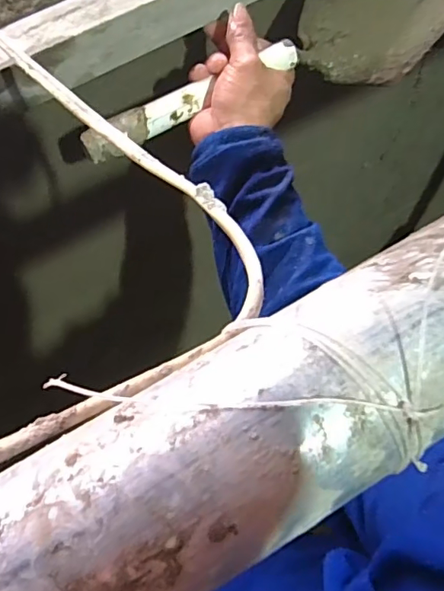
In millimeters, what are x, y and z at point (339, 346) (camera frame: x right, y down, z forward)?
(26, 11, 121)

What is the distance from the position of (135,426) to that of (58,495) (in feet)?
0.068

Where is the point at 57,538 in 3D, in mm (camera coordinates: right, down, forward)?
(-32, 48, 106)

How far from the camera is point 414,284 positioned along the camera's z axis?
0.418ft

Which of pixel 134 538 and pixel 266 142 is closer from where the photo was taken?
pixel 134 538

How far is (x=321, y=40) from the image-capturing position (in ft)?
1.595

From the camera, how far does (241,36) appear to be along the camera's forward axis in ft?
1.354

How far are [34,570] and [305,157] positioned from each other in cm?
85.1

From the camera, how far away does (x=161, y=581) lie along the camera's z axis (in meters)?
0.108

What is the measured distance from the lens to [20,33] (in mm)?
384

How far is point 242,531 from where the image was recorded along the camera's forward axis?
0.112m

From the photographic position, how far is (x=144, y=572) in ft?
0.351

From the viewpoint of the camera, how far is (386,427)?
0.119m

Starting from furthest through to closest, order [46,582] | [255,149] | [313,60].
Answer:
[313,60] > [255,149] > [46,582]

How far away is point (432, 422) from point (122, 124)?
351 mm

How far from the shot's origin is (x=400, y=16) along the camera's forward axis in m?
0.486

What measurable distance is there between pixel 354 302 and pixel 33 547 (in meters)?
0.086

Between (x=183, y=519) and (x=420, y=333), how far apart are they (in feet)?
0.214

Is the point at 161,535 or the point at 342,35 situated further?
the point at 342,35

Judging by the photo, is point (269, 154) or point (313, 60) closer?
point (269, 154)

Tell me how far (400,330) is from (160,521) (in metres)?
0.066

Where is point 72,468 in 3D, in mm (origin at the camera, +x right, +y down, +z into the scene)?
(-32, 37, 114)

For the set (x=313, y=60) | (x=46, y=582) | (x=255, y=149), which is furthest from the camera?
(x=313, y=60)
